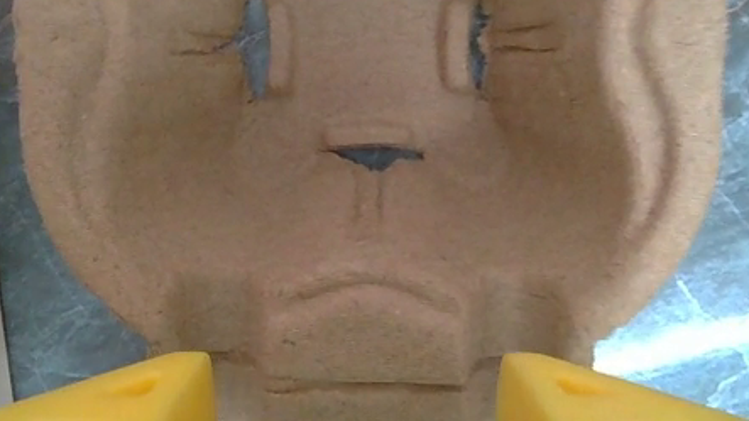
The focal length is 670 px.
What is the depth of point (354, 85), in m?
0.14
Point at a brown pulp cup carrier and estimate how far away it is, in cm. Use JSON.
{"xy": [369, 70], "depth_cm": 13.6}
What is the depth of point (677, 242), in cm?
9.4
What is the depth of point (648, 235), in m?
0.09
